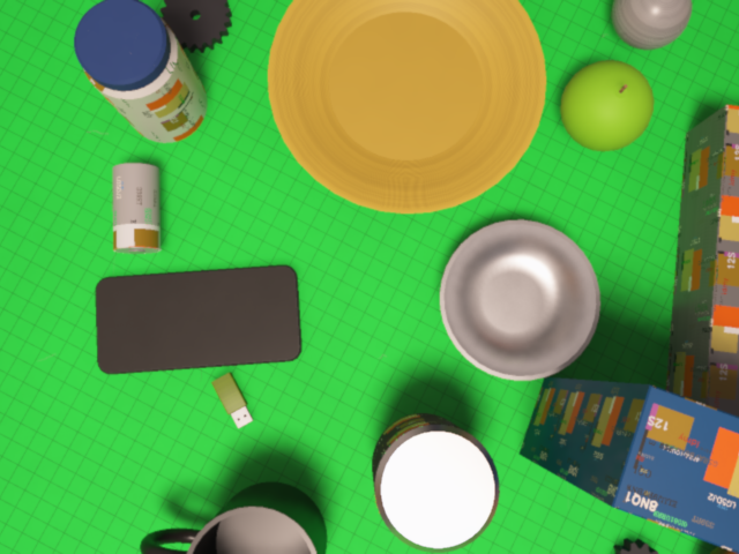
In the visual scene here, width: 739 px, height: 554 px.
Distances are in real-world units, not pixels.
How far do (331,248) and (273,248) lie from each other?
0.044m

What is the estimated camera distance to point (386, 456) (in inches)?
17.36

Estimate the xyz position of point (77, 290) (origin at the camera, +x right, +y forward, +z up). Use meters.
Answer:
(-0.216, 0.557, -0.010)

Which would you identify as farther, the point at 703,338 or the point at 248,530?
the point at 248,530

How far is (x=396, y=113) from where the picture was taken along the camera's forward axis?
57.2cm

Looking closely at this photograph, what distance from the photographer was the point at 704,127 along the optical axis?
54.3cm

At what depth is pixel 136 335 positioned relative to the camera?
1.791 ft

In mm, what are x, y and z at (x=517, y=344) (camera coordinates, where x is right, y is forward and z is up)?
(110, 552, -50)

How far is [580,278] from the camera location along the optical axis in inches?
21.44

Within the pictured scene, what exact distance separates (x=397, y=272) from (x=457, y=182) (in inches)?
3.17

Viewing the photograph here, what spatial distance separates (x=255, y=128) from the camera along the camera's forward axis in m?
0.573

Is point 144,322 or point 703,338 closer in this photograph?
point 703,338

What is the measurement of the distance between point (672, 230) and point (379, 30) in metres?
0.273

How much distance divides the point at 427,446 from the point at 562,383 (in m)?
0.115

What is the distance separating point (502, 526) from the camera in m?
0.542

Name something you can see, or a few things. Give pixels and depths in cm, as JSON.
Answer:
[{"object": "plug", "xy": [232, 399], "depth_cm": 54.1}, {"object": "phone", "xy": [198, 319], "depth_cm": 54.8}, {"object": "box", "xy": [698, 469], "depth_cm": 34.7}, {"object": "plate", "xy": [407, 96], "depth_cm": 57.4}]

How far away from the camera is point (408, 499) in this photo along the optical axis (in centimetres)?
43.6
